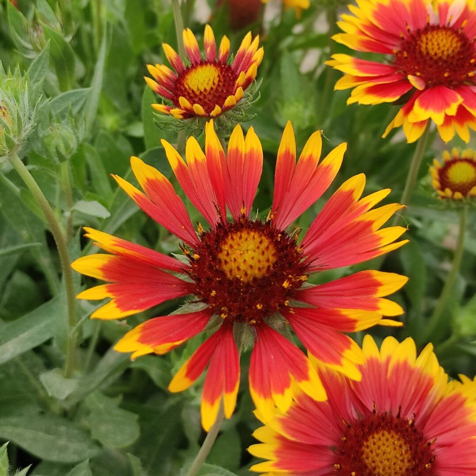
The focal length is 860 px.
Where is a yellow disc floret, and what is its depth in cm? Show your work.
Pixel: (247, 254)
Edge pixels: (218, 258), (275, 251)
Span in the image = √((275 − 218)² + (258 − 251)²) = 57 px
Physical span ≈ 1.2 cm
Depth = focal length × physical span ÷ span in the image = 860 × 1.2 ÷ 57 = 18.1 cm
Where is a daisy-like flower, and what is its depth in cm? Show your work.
Pixel: (251, 269)
Edge pixels: (75, 269), (405, 278)
Span in the image = √((405 − 75)² + (278 − 269)²) = 330 px
Physical span ≈ 7.0 cm
Depth = focal length × physical span ÷ span in the image = 860 × 7.0 ÷ 330 = 18.2 cm
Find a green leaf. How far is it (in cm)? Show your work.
Pixel: (95, 84)
Edge pixels: (87, 131), (105, 22)
Span in the image = √((105 − 87)² + (131 − 22)²) = 110 px
Physical span ≈ 3.0 cm
Depth = focal length × physical span ÷ span in the image = 860 × 3.0 ÷ 110 = 23.5 cm
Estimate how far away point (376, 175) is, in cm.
31.3
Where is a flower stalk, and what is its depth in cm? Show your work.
Pixel: (61, 254)
Edge pixels: (14, 153), (71, 373)
Span in the image = √((71 − 14)² + (373 − 153)²) = 227 px
Physical span ≈ 5.1 cm
Depth = focal length × physical span ÷ span in the image = 860 × 5.1 ÷ 227 = 19.3 cm
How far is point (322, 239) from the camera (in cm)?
19.0
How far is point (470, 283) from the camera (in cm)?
30.5
